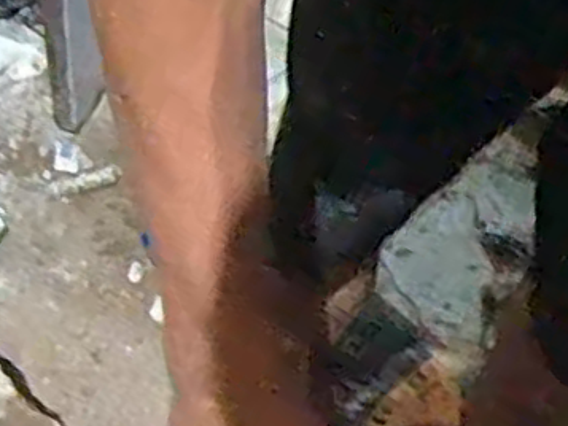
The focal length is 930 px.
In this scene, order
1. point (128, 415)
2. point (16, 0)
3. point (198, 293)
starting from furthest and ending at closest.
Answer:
point (16, 0), point (128, 415), point (198, 293)

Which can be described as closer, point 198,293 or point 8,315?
point 198,293

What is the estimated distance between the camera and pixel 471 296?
1249 mm

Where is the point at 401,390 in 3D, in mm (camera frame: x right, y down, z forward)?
(132, 203, 1109)

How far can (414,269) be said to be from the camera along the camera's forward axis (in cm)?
123.6

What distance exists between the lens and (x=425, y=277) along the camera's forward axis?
4.075 ft

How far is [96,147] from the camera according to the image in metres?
1.33

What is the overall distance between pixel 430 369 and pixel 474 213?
0.780ft

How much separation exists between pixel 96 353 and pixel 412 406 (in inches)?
14.62

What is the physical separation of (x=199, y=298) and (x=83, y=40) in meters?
0.86

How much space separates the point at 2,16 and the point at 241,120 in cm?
116.6

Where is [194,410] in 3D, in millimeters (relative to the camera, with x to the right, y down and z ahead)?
(-42, 90, 430)

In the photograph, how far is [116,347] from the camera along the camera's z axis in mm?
1123

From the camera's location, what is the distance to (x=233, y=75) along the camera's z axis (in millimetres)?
413

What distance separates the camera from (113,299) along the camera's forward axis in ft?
3.84

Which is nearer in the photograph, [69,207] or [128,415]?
[128,415]

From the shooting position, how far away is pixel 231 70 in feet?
1.36

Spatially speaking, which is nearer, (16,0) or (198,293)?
(198,293)

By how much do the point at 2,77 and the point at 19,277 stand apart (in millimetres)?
383

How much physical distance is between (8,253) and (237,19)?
33.53 inches

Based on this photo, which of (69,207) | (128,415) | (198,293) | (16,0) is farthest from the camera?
(16,0)

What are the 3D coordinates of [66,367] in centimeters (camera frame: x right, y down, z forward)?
(-25.8, 18.2, 108.9)

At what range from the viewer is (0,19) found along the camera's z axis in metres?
1.46
